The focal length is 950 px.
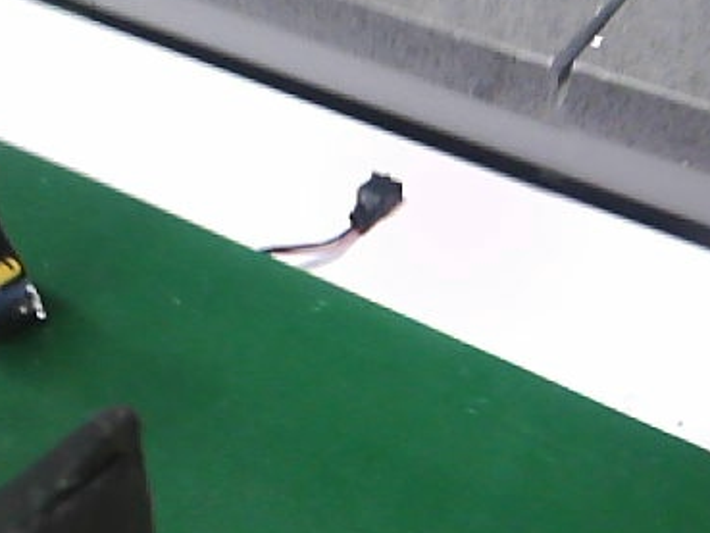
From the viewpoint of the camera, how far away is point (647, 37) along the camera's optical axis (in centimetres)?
48.6

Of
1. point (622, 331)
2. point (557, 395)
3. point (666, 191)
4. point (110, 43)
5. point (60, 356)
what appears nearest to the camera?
point (557, 395)

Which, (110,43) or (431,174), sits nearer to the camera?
(431,174)

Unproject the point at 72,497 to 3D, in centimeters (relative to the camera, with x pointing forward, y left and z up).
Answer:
(9.5, 2.7, -2.2)

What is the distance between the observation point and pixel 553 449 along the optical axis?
0.341 m

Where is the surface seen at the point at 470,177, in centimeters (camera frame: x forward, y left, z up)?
(55.6, -6.8, 5.2)

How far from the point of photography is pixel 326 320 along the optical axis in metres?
0.390

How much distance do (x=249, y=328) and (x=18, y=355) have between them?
0.089 m

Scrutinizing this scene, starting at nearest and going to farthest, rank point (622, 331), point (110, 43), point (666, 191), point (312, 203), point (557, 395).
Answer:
point (557, 395)
point (622, 331)
point (666, 191)
point (312, 203)
point (110, 43)

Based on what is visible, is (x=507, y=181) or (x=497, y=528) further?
(x=507, y=181)

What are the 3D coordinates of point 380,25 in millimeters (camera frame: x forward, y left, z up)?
(525, -14, 135)

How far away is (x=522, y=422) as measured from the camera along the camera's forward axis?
1.147 ft

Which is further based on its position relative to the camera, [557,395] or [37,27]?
[37,27]

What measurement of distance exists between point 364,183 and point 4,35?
311 millimetres

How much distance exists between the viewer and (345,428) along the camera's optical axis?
1.159ft

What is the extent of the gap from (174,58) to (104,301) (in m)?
0.298

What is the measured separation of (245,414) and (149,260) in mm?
96

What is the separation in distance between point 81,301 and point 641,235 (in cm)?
29.3

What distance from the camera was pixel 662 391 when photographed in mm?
441

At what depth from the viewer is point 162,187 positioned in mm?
560

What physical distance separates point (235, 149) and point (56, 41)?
0.184 metres

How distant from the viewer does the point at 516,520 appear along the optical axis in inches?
12.73

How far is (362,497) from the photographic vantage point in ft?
1.093
